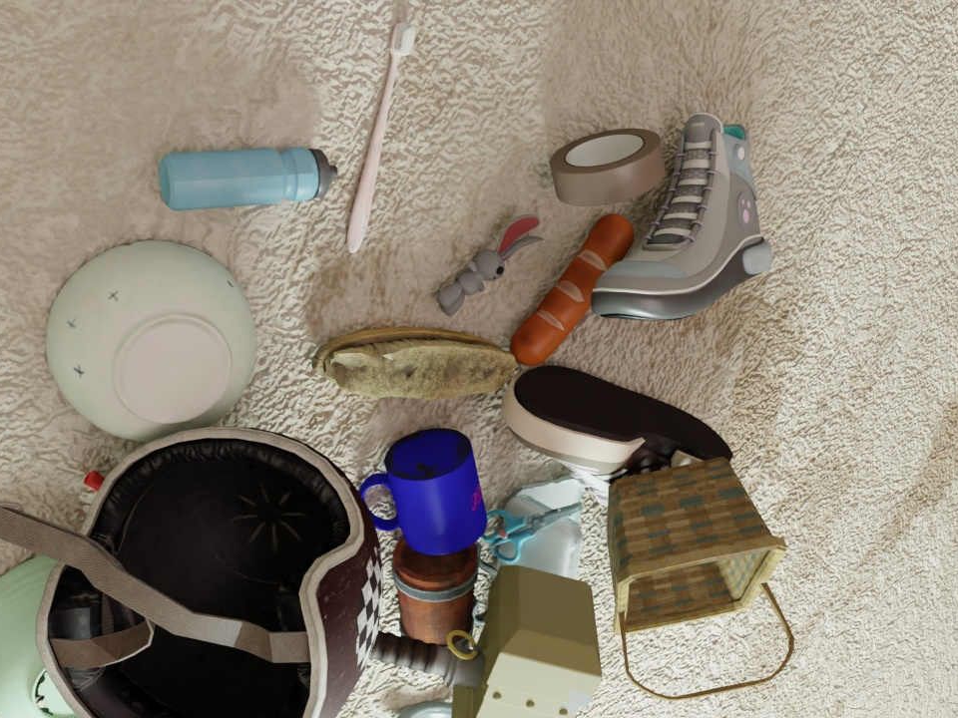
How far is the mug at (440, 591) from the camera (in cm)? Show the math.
Endpoints: (399, 540), (471, 631)
Physical span: about 11.2 cm
Apparent span = sqrt((471 - 399)^2 + (631 - 540)^2) = 116 px
Focal length: about 920 px
Distance = focal length * physical span / apparent span = 920 * 11.2 / 116 = 88.8 cm
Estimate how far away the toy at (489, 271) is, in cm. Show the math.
Endpoints: (439, 307), (538, 219)
Physical span: about 11.6 cm
Apparent span = sqrt((538 - 439)^2 + (307 - 219)^2) = 132 px
Distance = focal length * physical span / apparent span = 920 * 11.6 / 132 = 80.8 cm
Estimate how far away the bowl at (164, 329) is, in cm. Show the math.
Endpoints: (44, 341), (257, 341)
Physical span: about 15.5 cm
Apparent span = 257 - 44 = 213 px
Distance = focal length * physical span / apparent span = 920 * 15.5 / 213 = 66.9 cm
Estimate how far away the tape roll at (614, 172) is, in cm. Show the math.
Endpoints: (552, 178), (663, 157)
Physical span: about 9.7 cm
Apparent span = sqrt((663 - 552)^2 + (178 - 157)^2) = 113 px
Distance = focal length * physical span / apparent span = 920 * 9.7 / 113 = 79.0 cm
